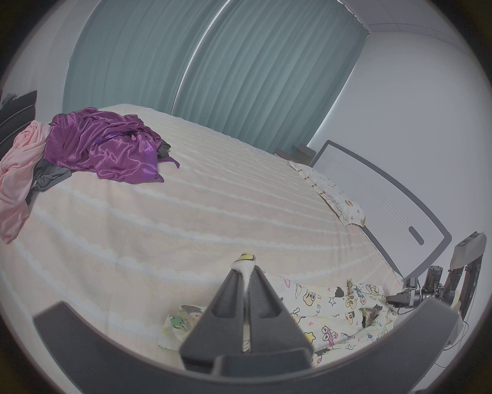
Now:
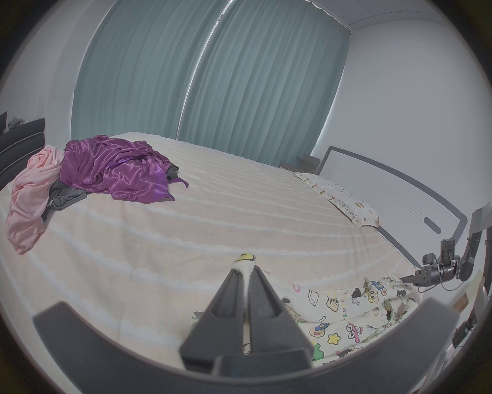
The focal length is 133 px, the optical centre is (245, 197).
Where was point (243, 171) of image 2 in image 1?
[237, 155]
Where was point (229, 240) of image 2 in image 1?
[218, 229]
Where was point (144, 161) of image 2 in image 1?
[133, 137]
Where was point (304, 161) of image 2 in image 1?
[299, 151]
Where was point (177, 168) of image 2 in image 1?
[168, 146]
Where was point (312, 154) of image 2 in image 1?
[308, 145]
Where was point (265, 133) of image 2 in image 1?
[264, 117]
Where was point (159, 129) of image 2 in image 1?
[154, 102]
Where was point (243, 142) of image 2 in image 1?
[240, 124]
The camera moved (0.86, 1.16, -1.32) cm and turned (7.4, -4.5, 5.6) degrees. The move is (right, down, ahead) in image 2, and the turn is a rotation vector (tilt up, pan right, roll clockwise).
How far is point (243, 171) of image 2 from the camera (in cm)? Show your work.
In image 1: (237, 155)
Lens distortion: small
Without the rotation = (237, 155) rotated by (-7.4, 4.5, -5.6) degrees = (244, 174)
Disparity in y = 174 - 171 = 3 px, too small to triangulate
Depth by eye ~ 76.3 cm
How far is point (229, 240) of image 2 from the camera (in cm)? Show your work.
In image 1: (218, 229)
Lens distortion: small
Without the rotation = (218, 229) rotated by (-7.4, 4.5, -5.6) degrees = (232, 249)
Disparity in y = 249 - 240 = 9 px, too small to triangulate
Depth by eye ~ 26.3 cm
